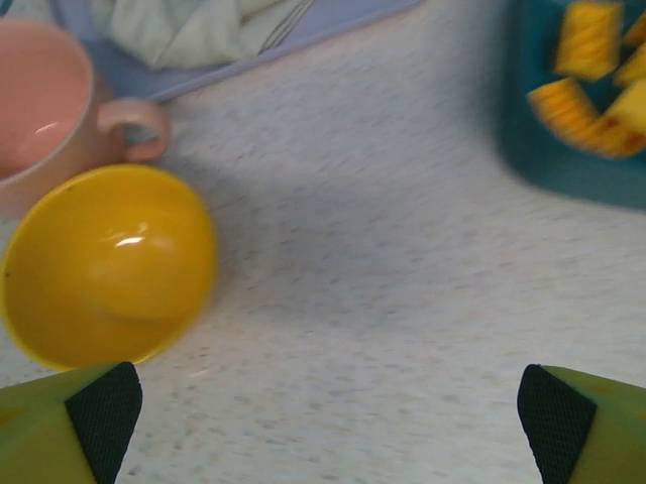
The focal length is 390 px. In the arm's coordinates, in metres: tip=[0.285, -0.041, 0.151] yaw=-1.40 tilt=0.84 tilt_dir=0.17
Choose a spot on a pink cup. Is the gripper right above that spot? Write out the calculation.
Pink cup: pixel (40, 111)
Going straight down, the gripper lands at: (328, 389)
Offset right in the picture: about -0.203 m
Offset up in the picture: about 0.179 m
Picture right, in the arm's axes = (cos(yaw), sin(yaw)) = (cos(-1.40), sin(-1.40)) = (0.170, -0.985)
Picture up, in the arm's axes = (-sin(yaw), cos(yaw)) = (0.985, 0.170)
Move = offset right * picture right + offset up * picture up = -0.203 * (0.170, -0.985) + 0.179 * (0.985, 0.170) = (0.142, 0.230) m
Goal = tip + move = (0.285, -0.041) + (0.142, 0.230) = (0.427, 0.189) m
Length of the move = sqrt(0.142^2 + 0.230^2) = 0.270 m
Lined up (within 0.02 m)? 0.270 >= 0.02, so no
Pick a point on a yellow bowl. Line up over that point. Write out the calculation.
Yellow bowl: pixel (106, 262)
Going straight down, the gripper lands at: (328, 389)
Offset right in the picture: about -0.138 m
Offset up in the picture: about 0.071 m
Picture right, in the arm's axes = (cos(yaw), sin(yaw)) = (cos(-1.40), sin(-1.40)) = (0.170, -0.985)
Picture up, in the arm's axes = (-sin(yaw), cos(yaw)) = (0.985, 0.170)
Move = offset right * picture right + offset up * picture up = -0.138 * (0.170, -0.985) + 0.071 * (0.985, 0.170) = (0.046, 0.148) m
Goal = tip + move = (0.285, -0.041) + (0.046, 0.148) = (0.331, 0.107) m
Length of the move = sqrt(0.046^2 + 0.148^2) = 0.155 m
Already lined up (within 0.02 m)? 0.155 >= 0.02, so no
